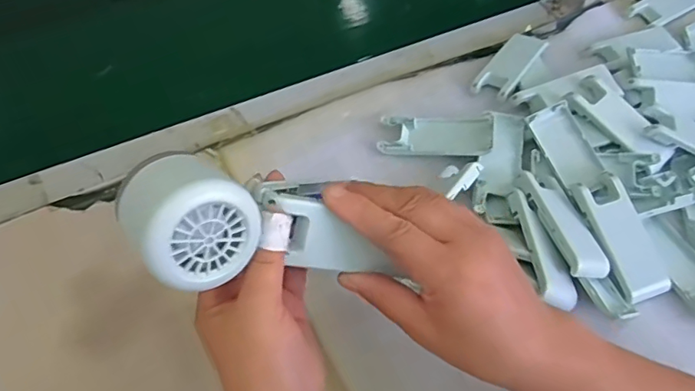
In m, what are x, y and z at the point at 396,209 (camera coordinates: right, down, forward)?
(0.026, 0.008, 0.276)

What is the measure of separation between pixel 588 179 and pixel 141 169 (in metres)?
0.356

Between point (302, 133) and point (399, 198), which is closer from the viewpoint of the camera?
point (399, 198)

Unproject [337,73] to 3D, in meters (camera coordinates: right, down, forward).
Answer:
(-0.011, -0.132, 0.564)

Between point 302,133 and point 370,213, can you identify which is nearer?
point 370,213

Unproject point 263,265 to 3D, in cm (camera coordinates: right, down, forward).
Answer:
(-4.3, 3.6, 26.8)

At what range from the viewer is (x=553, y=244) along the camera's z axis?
0.407 meters

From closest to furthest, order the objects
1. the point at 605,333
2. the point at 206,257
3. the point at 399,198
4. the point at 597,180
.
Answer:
the point at 206,257
the point at 399,198
the point at 605,333
the point at 597,180

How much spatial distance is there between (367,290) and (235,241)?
82 mm

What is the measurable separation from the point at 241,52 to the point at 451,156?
0.505m

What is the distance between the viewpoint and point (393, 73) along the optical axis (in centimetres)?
54.2

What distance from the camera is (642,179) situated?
1.495ft

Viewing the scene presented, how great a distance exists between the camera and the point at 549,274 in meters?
0.387

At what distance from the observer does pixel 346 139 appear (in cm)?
48.5

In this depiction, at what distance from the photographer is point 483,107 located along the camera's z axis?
0.504 meters

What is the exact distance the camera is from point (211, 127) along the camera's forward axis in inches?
19.91

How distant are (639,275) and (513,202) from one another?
10.8 cm

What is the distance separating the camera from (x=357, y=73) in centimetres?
55.7

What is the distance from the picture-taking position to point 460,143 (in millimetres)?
466

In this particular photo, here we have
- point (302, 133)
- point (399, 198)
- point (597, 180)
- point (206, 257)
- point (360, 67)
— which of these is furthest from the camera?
point (360, 67)

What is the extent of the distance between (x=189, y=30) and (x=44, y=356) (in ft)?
1.885

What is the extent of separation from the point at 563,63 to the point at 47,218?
52.9 centimetres
